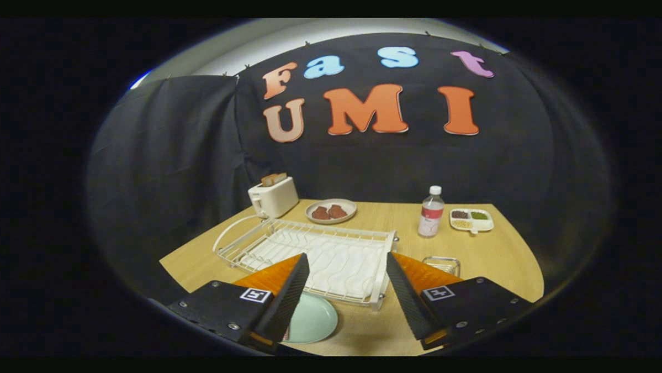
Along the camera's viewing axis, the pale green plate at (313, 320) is 9.3 in out.
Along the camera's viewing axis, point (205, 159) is 36.4 in out.
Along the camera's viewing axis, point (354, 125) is 30.6 in out.
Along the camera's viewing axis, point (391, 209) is 26.3 in out.
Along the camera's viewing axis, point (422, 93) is 23.3 in out.
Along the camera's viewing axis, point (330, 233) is 21.8 in out.
